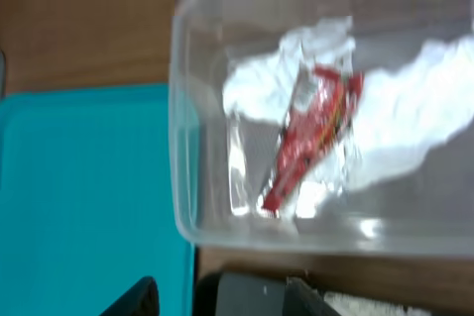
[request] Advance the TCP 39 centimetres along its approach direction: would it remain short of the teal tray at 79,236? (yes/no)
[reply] no
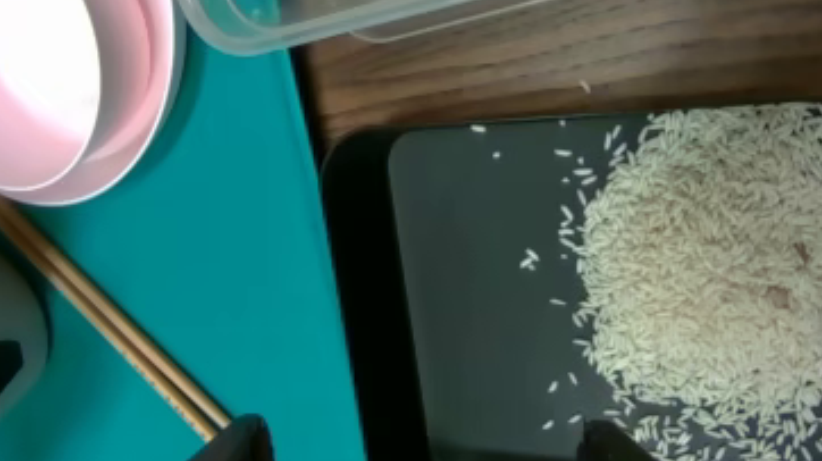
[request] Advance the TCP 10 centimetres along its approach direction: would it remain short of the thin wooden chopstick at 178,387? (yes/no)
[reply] yes
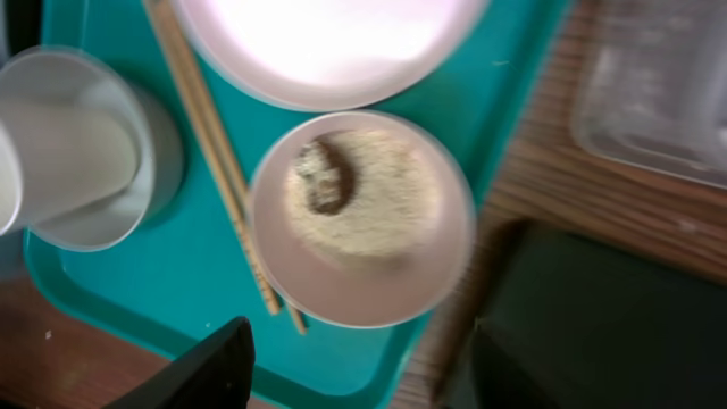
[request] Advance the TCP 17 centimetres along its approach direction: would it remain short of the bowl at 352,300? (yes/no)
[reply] no
